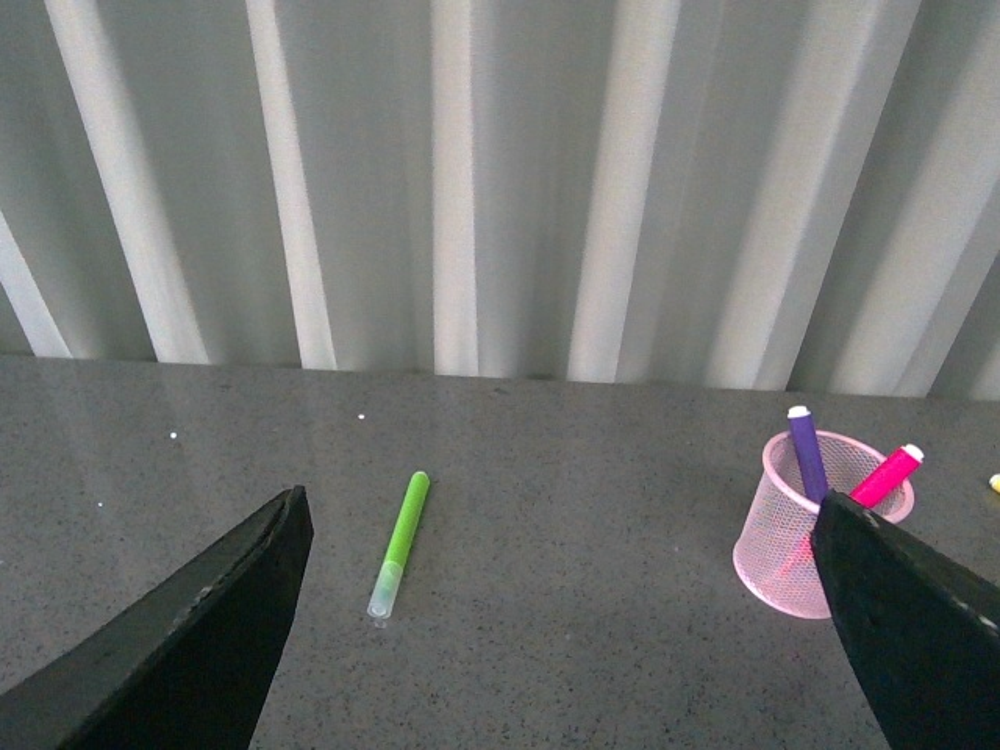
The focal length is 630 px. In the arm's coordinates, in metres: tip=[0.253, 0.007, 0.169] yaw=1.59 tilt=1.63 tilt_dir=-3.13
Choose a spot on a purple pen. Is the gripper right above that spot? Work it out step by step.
Purple pen: pixel (800, 421)
Spot straight below the gripper: below the image
Offset right in the image ~ 0.194 m
Offset up in the image ~ 0.270 m
Image right, in the arm's axes = (cos(yaw), sin(yaw)) = (cos(1.59), sin(1.59)) = (-0.019, 1.000)
Image up, in the arm's axes = (-sin(yaw), cos(yaw)) = (-1.000, -0.019)
Move = offset right * image right + offset up * image up = 0.194 * (-0.019, 1.000) + 0.270 * (-1.000, -0.019) = (-0.274, 0.189) m
New position = tip + move = (0.253, 0.007) + (-0.274, 0.189) = (-0.021, 0.196) m
Length of the move = sqrt((-0.274)**2 + 0.189**2) = 0.333 m
Lined up (within 0.02 m)? 0.333 >= 0.02, so no
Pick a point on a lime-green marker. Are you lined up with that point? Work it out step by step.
Lime-green marker: pixel (383, 597)
Spot straight below the gripper: below the image
Offset right in the image ~ -0.076 m
Offset up in the image ~ 0.221 m
Image right, in the arm's axes = (cos(yaw), sin(yaw)) = (cos(1.59), sin(1.59)) = (-0.019, 1.000)
Image up, in the arm's axes = (-sin(yaw), cos(yaw)) = (-1.000, -0.019)
Move = offset right * image right + offset up * image up = -0.076 * (-0.019, 1.000) + 0.221 * (-1.000, -0.019) = (-0.220, -0.080) m
New position = tip + move = (0.253, 0.007) + (-0.220, -0.080) = (0.033, -0.073) m
Length of the move = sqrt((-0.220)**2 + (-0.080)**2) = 0.234 m
Lined up (within 0.02 m)? 0.234 >= 0.02, so no
